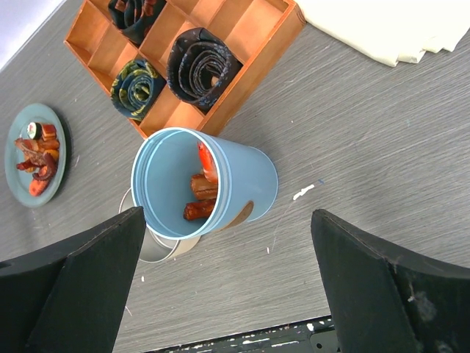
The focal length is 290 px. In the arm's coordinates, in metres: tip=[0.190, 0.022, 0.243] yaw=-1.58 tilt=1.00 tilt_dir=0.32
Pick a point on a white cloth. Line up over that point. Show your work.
White cloth: at (392, 32)
Where the gripper would land: (315, 201)
Offset right in the picture ≈ 0.088 m
Offset up in the picture ≈ 0.183 m
Picture right, in the arm's axes = (cos(yaw), sin(yaw)) = (cos(-1.58), sin(-1.58)) = (-0.009, -1.000)
Picture up, in the arm's axes = (-sin(yaw), cos(yaw)) = (1.000, -0.009)
Move = offset right · picture right + offset up · picture up = 0.088 · (-0.009, -1.000) + 0.183 · (1.000, -0.009) = (0.182, -0.090) m
Target = tip + move = (0.190, 0.022) + (0.182, -0.090) = (0.372, -0.068) m
Distance to move = √(0.182² + (-0.090)²) = 0.203 m
Already lined up (within 0.02 m)? 0.203 ≥ 0.02, so no
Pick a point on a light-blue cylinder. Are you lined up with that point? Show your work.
Light-blue cylinder: at (167, 161)
Where the gripper would land: (315, 201)
Offset right in the picture ≈ -0.135 m
Offset up in the picture ≈ 0.046 m
Picture right, in the arm's axes = (cos(yaw), sin(yaw)) = (cos(-1.58), sin(-1.58)) = (-0.009, -1.000)
Picture up, in the arm's axes = (-sin(yaw), cos(yaw)) = (1.000, -0.009)
Move = offset right · picture right + offset up · picture up = -0.135 · (-0.009, -1.000) + 0.046 · (1.000, -0.009) = (0.047, 0.135) m
Target = tip + move = (0.190, 0.022) + (0.047, 0.135) = (0.237, 0.157) m
Distance to move = √(0.047² + 0.135²) = 0.143 m
Lined up (within 0.02 m)? 0.143 ≥ 0.02, so no
